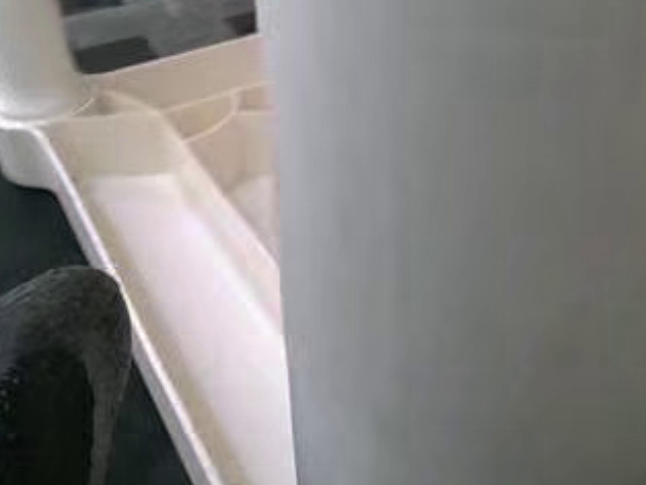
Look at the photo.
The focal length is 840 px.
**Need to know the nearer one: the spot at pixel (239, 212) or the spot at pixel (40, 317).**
I'd say the spot at pixel (40, 317).

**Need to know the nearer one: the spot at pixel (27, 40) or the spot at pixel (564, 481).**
I'd say the spot at pixel (564, 481).

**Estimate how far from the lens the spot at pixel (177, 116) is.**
It's about 14.3 inches away.

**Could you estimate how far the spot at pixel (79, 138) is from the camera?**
About 14.0 inches.

